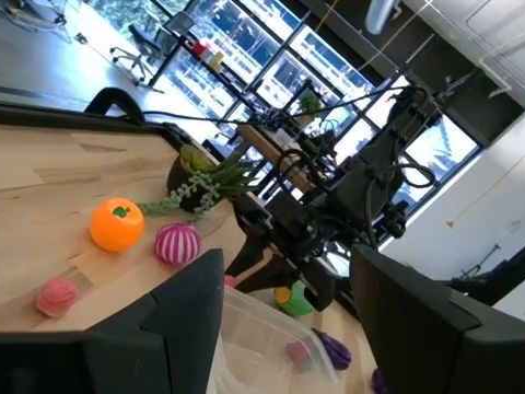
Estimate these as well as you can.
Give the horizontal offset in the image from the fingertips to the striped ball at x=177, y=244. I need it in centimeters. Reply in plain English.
The lateral move that lines the hand up with the striped ball at x=177, y=244 is 9.7 centimeters to the left.

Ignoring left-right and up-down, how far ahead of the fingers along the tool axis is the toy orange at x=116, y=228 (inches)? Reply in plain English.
The gripper's remaining advance to be level with the toy orange at x=116, y=228 is 8.7 inches.

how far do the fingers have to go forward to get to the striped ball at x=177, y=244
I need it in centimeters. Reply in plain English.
Projected onto the approach axis, the distance from the fingertips to the striped ball at x=177, y=244 comes to 27.1 centimeters.

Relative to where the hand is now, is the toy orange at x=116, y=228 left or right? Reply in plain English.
The toy orange at x=116, y=228 lies to the gripper's left.

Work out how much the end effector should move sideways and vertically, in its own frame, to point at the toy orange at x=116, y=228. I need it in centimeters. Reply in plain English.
To center the toy orange at x=116, y=228 on the tool axis, the gripper moves 14.5 centimeters to the left and 8.9 centimeters down.

